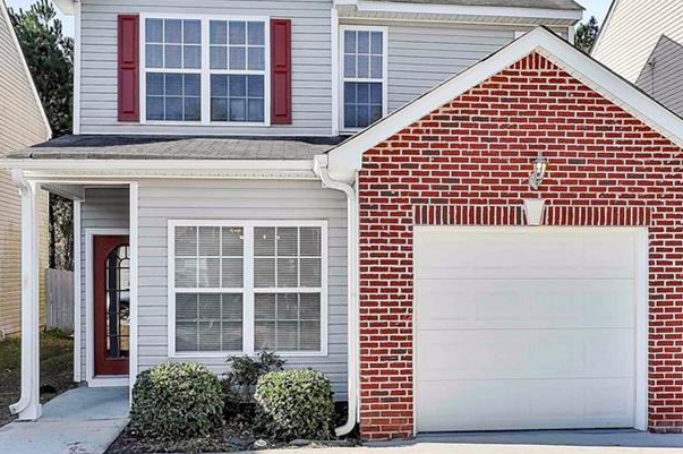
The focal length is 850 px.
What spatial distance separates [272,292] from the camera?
401 inches

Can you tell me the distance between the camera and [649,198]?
343 inches

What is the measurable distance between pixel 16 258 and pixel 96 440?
12.1 meters

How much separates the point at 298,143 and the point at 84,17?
3.31 metres

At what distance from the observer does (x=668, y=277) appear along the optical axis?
28.6ft

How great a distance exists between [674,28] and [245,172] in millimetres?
11897

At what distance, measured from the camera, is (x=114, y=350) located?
39.7 ft

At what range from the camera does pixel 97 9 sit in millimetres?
10984

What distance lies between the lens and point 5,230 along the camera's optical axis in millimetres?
18763

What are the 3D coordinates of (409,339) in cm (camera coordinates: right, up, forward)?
(68, -111, 844)

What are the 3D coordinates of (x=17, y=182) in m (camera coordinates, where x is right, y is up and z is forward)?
(-3.55, 0.49, 9.30)

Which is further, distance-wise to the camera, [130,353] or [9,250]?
[9,250]

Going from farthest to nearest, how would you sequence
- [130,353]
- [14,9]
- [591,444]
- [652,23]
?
[14,9] → [652,23] → [130,353] → [591,444]

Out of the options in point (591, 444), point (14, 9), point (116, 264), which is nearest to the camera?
point (591, 444)

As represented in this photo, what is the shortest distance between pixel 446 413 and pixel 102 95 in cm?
599

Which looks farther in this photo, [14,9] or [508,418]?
[14,9]

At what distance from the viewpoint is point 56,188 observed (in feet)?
35.0

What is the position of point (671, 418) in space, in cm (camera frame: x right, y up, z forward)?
(339, -197, 873)

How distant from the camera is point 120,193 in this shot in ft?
38.3

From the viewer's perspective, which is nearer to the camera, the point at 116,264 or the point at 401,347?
the point at 401,347

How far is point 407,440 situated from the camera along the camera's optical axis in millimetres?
8401

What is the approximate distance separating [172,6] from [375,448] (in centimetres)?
639

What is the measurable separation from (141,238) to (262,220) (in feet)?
4.70
